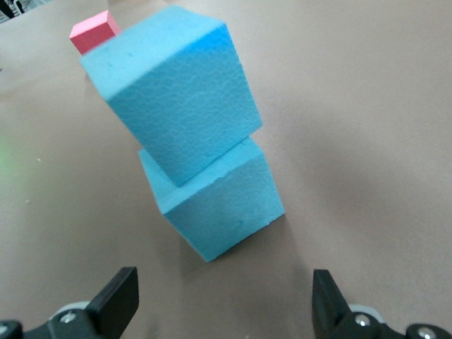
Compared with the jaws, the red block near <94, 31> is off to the left.
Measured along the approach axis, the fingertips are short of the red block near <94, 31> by 278 mm.
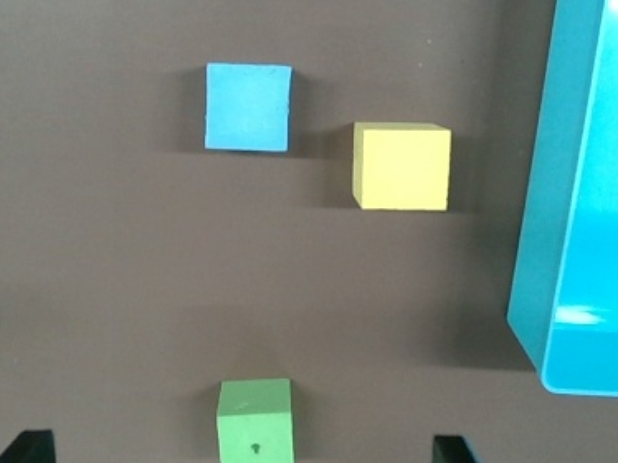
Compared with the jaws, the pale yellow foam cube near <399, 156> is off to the right.
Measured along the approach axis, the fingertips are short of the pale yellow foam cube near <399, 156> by 312 mm.
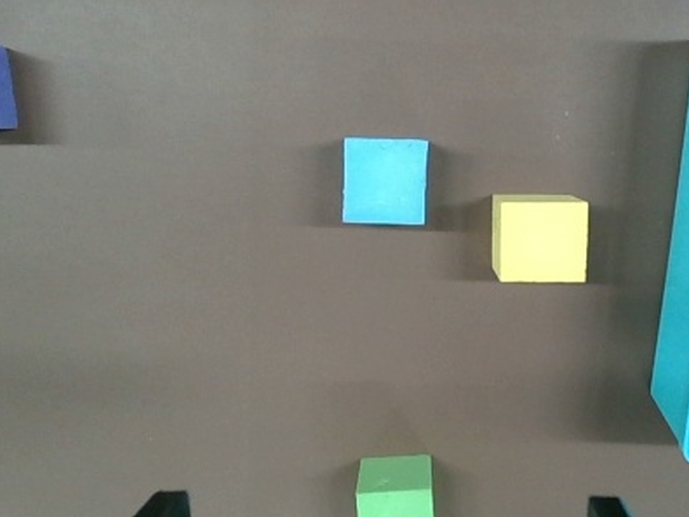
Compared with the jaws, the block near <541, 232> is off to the right.
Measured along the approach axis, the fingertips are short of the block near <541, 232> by 335 mm.
